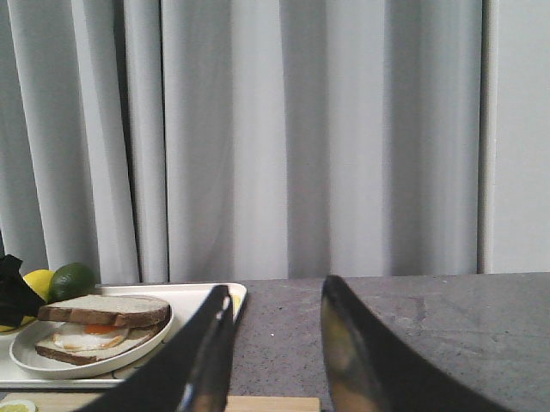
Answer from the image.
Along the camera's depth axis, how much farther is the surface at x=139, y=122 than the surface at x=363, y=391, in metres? 0.663
